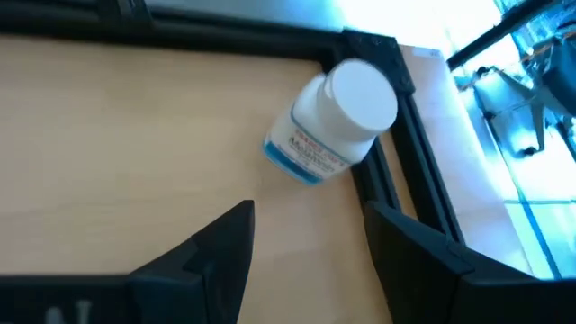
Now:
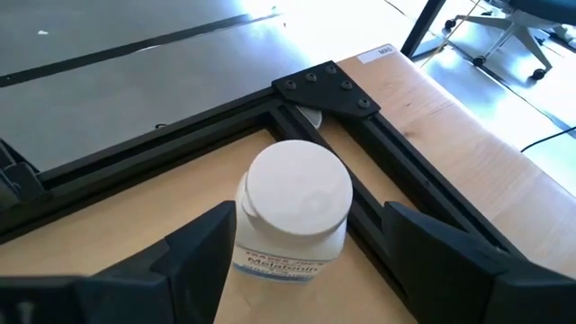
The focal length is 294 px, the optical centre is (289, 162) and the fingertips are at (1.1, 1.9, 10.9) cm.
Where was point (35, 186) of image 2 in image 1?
[146, 12]
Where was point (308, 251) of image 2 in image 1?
[343, 146]
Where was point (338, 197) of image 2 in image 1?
[386, 117]
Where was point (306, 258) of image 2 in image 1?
[337, 152]
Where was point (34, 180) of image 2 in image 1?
[146, 8]
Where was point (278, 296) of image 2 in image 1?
[284, 186]
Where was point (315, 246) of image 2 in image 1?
[354, 143]
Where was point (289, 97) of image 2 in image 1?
[353, 47]
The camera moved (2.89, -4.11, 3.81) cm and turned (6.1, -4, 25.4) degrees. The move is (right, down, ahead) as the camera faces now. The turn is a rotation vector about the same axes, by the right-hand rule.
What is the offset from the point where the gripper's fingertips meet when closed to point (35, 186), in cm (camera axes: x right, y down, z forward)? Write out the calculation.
Match in image 1: (146, 12)
Lens distortion: small
Without the rotation = (146, 12) rotated by (-6.1, 4, -25.4) degrees = (135, 118)
Shift in x = 135 − 35 = 100 px
Pixels from centre = 135 − 289 = -154 px
Depth = (focal length × move right − pixels from centre × move ahead) ÷ shift = (294 × 2.89 − (-154) × 3.81) ÷ 100 = (849.66 − (-586.74)) ÷ 100 = 1436.4 ÷ 100 = 14.4 cm
Right of the camera ≈ -12.6 cm
Down from the camera ≈ 1.2 cm
From the fingertips = (right, down, depth) − fingertips = (-12.6, 1.2, 14.4) − (1.1, 1.9, 10.9) = (-13.7, -0.7, 3.5) cm
Between the fingers? no
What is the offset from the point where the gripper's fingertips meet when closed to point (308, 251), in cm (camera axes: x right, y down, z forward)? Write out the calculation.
Match in image 1: (343, 146)
Lens distortion: small
Without the rotation = (343, 146) rotated by (-6.1, 4, -25.4) degrees = (358, 150)
Shift in y = 150 − 251 = -101 px
Pixels from centre = 150 − 162 = -12 px
Depth = (focal length × move down − pixels from centre × move ahead) ÷ shift = (294 × (-4.11) − (-12) × 3.81) ÷ (-101) = (-1208.34 − (-45.72)) ÷ (-101) = -1162.62 ÷ (-101) = 11.5 cm
Right of the camera = (x − centre x) × depth ÷ focal length = (308 − 289) × 11.5 ÷ 294 = 0.7 cm
Down from the camera = (y − centre y) × depth ÷ focal length = (251 − 162) × 11.5 ÷ 294 = 3.5 cm
From the fingertips = (right, down, depth) − fingertips = (0.7, 3.5, 11.5) − (1.1, 1.9, 10.9) = (-0.4, 1.6, 0.6) cm
Between the fingers? maybe
